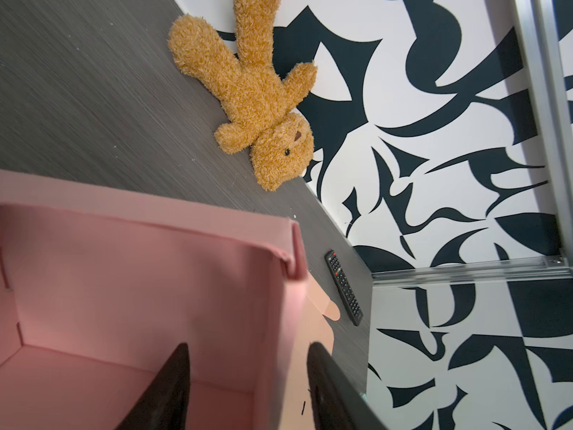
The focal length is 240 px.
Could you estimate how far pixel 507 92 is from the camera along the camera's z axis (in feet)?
1.505

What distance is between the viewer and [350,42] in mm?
451

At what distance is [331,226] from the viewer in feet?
2.218

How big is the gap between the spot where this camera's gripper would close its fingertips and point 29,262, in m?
0.128

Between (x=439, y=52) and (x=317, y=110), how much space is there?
0.212 m

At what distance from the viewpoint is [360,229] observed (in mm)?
745

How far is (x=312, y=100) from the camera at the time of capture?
53.0cm

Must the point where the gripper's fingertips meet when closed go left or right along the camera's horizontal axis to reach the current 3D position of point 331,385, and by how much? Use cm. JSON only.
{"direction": "right", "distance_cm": 2.8}

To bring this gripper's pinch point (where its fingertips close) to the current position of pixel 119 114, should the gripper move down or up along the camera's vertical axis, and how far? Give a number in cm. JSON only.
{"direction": "up", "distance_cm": 17.7}

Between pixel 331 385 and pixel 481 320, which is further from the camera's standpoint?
pixel 481 320

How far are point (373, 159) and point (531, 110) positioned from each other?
243 mm

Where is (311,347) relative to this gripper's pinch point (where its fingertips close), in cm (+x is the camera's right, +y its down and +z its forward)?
(2.4, -0.4, 0.2)

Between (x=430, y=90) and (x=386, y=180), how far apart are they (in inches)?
7.69

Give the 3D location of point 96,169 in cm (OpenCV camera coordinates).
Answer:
(-22.4, -5.0, 25.3)

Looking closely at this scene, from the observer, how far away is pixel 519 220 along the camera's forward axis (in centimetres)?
60.7

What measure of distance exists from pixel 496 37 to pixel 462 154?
0.189 m

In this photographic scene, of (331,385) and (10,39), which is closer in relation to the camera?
(331,385)

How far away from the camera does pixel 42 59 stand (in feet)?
0.769

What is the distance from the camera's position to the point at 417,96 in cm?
48.9

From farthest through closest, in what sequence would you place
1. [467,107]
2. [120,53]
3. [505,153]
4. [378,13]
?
[505,153] > [467,107] > [378,13] > [120,53]

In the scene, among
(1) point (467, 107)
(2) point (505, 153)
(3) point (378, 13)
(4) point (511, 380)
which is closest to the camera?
(3) point (378, 13)

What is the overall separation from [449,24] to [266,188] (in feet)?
1.223

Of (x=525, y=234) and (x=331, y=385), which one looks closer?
(x=331, y=385)

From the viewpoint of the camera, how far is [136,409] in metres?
0.059

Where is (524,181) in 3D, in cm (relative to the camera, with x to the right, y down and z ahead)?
(45.8, -6.2, 55.0)

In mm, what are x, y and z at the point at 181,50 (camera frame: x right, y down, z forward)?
(-149, -217, 322)

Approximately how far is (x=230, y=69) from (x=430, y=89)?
0.359 m
